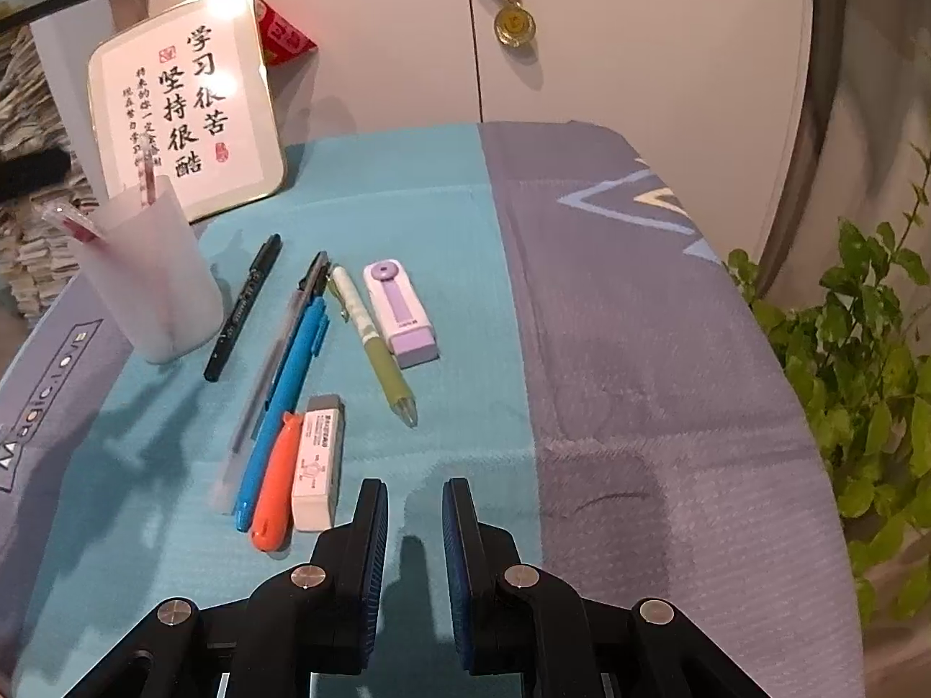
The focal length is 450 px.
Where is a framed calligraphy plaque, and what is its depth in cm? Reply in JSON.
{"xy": [184, 107], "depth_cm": 32.8}
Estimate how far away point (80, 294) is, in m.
0.333
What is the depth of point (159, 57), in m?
0.300
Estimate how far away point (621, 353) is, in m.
0.206
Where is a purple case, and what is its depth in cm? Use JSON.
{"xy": [398, 309], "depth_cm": 22.7}
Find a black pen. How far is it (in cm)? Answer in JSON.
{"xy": [244, 309], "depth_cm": 26.3}
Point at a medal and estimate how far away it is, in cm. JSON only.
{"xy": [515, 22], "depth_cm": 44.4}
